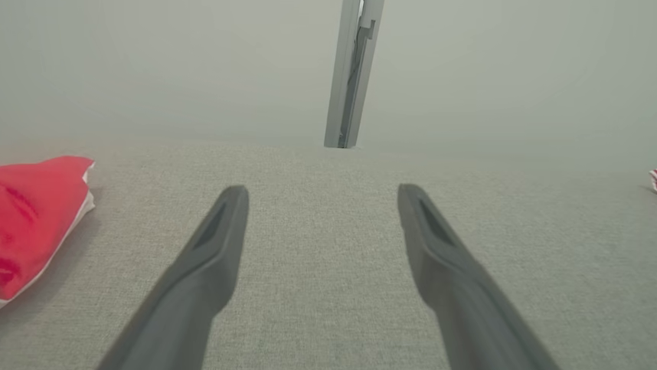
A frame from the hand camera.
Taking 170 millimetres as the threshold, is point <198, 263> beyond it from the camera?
No
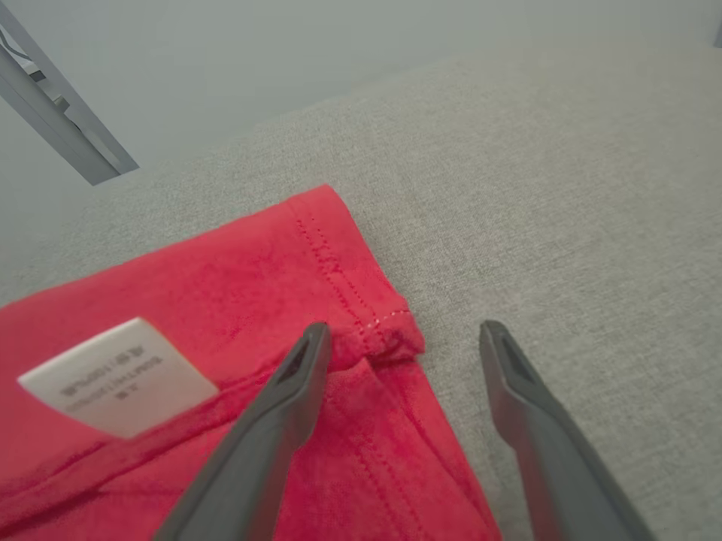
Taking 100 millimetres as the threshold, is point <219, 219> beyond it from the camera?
Yes
